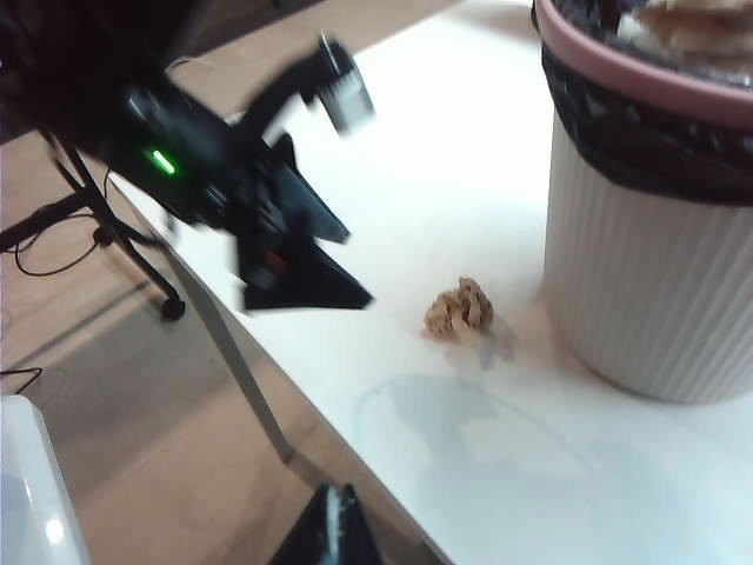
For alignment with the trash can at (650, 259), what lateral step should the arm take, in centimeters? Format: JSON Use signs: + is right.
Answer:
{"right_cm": 15.6}
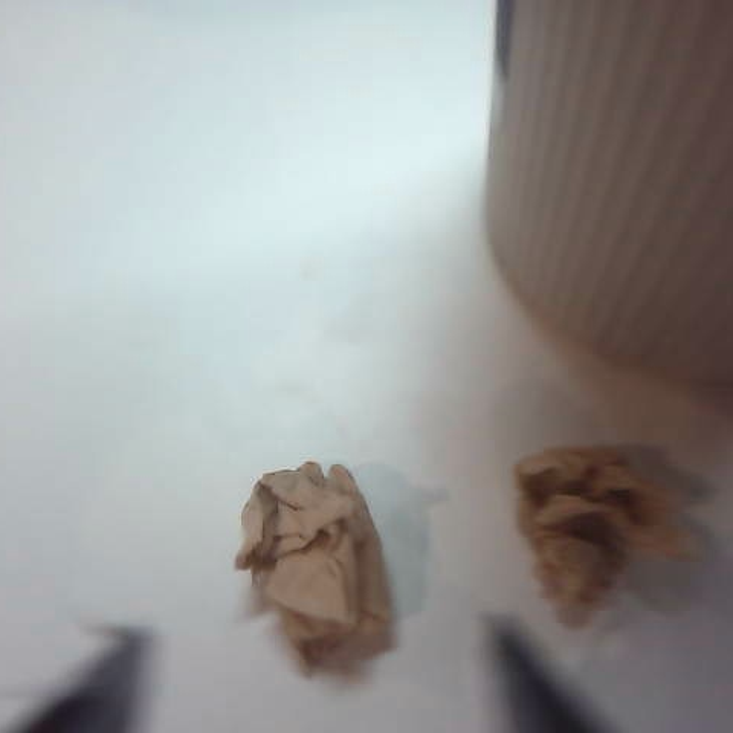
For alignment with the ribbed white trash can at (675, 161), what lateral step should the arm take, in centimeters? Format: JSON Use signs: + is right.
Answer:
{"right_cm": 9.0}
